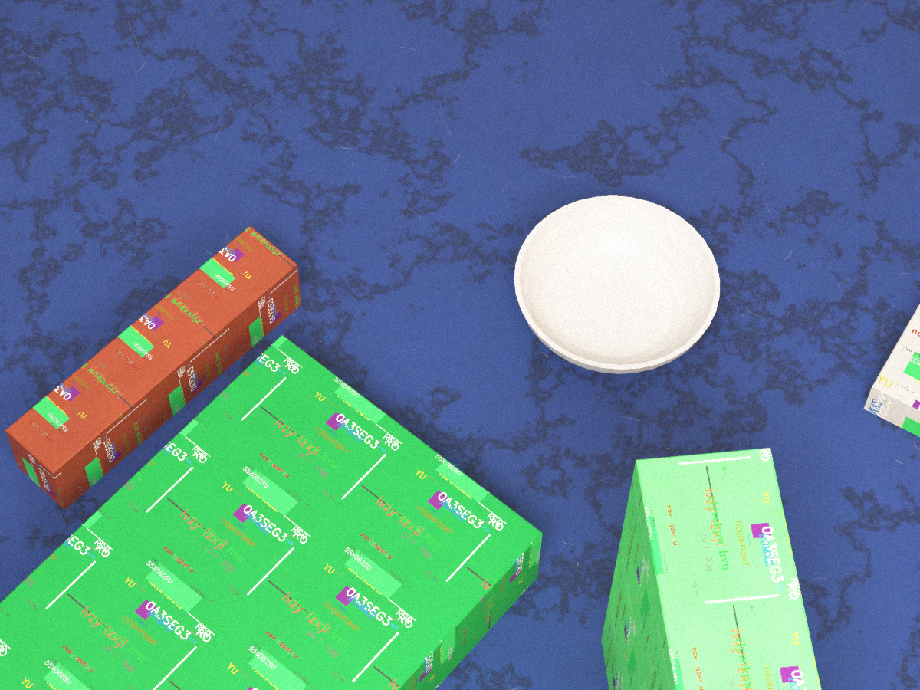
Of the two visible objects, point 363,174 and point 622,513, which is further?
point 363,174

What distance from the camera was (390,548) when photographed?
42.02 inches

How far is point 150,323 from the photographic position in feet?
3.768

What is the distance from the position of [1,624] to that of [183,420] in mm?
176

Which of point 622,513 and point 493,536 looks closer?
point 493,536

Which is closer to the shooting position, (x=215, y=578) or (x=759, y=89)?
(x=215, y=578)

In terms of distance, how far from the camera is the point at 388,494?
108.3 cm

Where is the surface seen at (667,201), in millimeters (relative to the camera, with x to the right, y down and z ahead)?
(125, -86, 1251)

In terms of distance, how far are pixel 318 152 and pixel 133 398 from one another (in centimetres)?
22.2

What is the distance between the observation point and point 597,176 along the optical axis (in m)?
1.259

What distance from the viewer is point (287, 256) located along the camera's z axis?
1.226m

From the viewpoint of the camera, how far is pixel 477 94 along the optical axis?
129.0 cm

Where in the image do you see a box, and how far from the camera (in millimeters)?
(155, 367), 1134 millimeters

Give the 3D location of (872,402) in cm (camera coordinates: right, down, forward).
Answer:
(23.2, 3.3, 116.9)

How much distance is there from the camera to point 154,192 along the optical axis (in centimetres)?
124.8

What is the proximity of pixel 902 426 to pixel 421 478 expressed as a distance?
0.928ft

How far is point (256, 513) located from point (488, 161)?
0.299 m

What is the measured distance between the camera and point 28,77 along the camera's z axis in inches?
50.82
